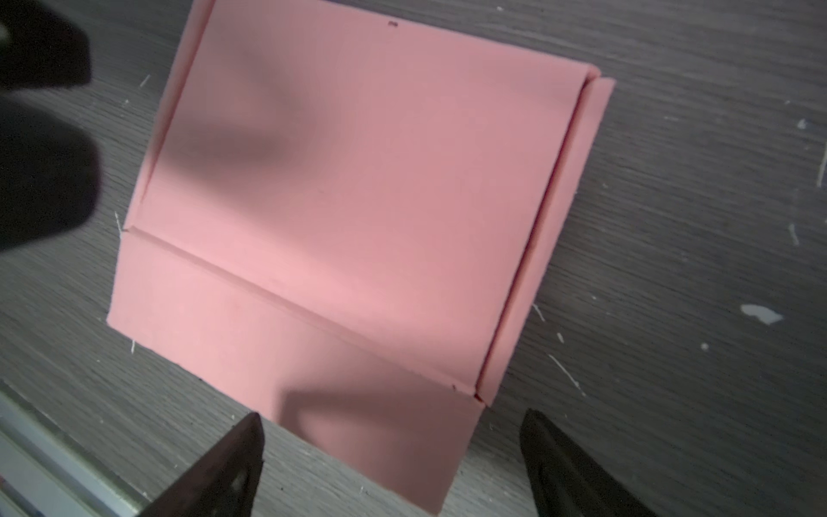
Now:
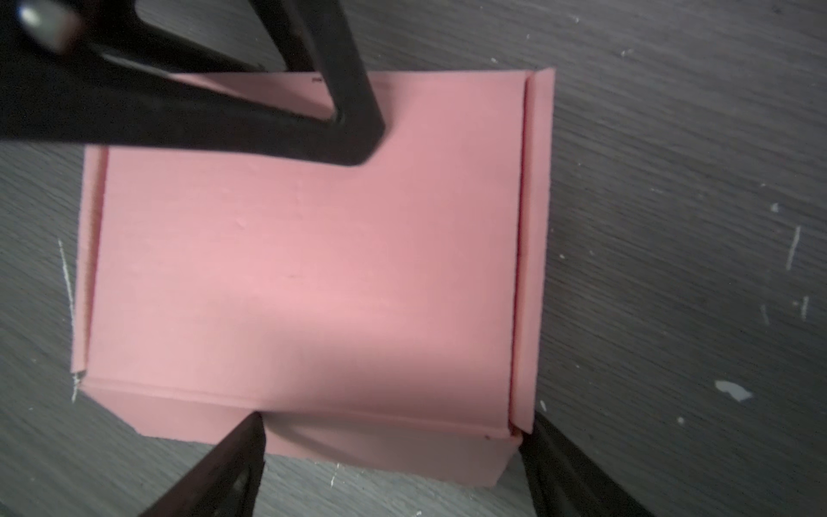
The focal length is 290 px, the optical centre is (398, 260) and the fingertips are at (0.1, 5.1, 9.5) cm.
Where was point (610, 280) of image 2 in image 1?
[624, 211]
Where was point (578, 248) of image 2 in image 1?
[590, 182]
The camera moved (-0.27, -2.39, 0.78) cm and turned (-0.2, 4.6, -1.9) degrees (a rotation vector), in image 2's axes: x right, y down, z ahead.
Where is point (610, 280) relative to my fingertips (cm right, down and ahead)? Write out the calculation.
Match in image 1: (624, 211)
Lens distortion: small, but non-square pixels can throw off triangulation
Estimated depth ~ 11.8 cm
Right of the camera = (x - centre x) * depth / focal length = (610 - 398) * 11.8 / 290 = 8.6 cm
Down from the camera = (y - centre y) * depth / focal length = (280 - 260) * 11.8 / 290 = 0.8 cm
From the fingertips = (right, down, depth) - fingertips = (8.6, 0.8, 11.8) - (0.1, 5.1, 9.5) = (8.5, -4.3, 2.3) cm
Between the fingers? no
